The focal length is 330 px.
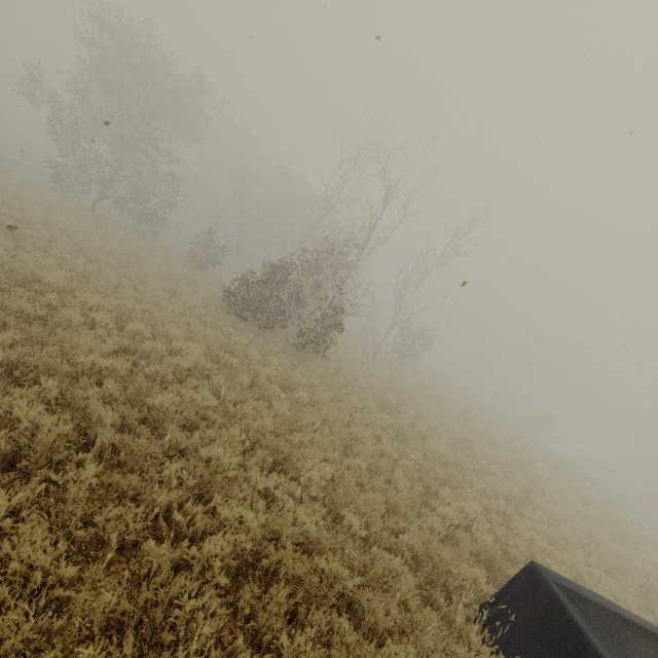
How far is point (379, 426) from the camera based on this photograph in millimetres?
11695

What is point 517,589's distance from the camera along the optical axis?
16.1 feet

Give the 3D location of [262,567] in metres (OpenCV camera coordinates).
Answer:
(-0.83, 2.98, 4.11)

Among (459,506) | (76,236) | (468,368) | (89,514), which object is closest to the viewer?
(89,514)

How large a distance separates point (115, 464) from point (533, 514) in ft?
38.3

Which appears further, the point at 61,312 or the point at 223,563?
the point at 61,312

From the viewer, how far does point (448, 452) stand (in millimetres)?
11562

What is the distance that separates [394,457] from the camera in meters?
9.30

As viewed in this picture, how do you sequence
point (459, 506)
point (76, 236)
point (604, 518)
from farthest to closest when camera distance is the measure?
point (76, 236) → point (604, 518) → point (459, 506)

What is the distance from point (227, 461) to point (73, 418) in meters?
2.33

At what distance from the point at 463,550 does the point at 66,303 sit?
1052cm

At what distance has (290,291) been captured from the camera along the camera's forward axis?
17516mm

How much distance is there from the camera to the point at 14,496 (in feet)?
11.1

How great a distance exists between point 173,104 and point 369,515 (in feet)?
104

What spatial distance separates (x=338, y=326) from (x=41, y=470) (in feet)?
40.6

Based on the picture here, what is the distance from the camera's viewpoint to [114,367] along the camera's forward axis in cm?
664

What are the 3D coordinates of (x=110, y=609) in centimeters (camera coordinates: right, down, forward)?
(-208, 267, 313)

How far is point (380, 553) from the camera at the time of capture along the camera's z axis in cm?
562

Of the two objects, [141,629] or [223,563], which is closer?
[141,629]

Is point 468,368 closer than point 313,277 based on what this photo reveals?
No

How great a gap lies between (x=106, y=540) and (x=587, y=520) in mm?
15927
